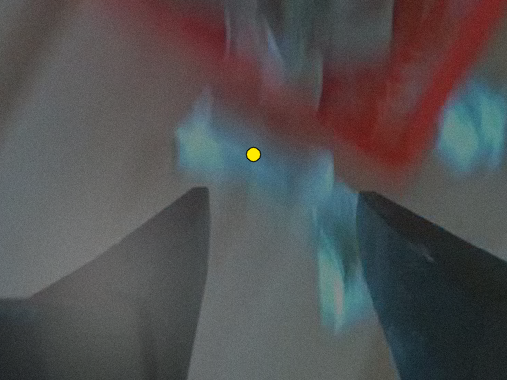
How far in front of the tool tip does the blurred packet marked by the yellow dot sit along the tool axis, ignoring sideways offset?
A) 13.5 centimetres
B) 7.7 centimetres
B
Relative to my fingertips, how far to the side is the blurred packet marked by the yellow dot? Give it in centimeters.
0.9 centimetres left
